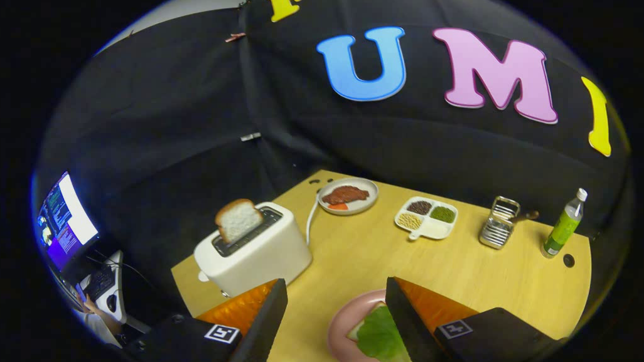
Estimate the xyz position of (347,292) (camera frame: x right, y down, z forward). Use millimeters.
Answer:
(48, 258, 357)

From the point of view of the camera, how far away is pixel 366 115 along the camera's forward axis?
2.216 feet

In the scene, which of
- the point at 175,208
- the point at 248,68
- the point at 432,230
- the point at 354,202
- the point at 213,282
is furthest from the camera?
the point at 248,68

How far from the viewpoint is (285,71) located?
0.79 metres

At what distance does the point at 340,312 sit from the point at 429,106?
63.5 cm

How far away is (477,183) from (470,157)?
10.1cm

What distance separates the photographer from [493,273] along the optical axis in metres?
0.28

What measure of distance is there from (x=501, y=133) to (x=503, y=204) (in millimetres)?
224

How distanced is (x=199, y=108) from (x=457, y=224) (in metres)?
1.14

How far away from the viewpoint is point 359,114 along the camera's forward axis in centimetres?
69.2

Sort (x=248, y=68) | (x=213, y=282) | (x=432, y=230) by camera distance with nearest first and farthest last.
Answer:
(x=213, y=282)
(x=432, y=230)
(x=248, y=68)

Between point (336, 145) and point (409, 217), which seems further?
point (336, 145)

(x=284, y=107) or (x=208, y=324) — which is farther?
(x=284, y=107)

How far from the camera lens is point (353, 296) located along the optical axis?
0.34 m

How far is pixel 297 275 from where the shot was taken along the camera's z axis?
411mm

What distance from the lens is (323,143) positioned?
89.1cm

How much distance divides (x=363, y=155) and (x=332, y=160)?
7.23 inches

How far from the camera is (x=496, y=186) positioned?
46.9 cm

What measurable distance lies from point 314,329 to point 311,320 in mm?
23

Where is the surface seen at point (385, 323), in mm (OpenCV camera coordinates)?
(103, 270, 251)

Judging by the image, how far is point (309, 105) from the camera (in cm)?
81.5

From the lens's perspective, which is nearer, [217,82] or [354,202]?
[354,202]

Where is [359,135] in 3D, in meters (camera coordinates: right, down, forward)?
(0.136, -0.198, 0.743)
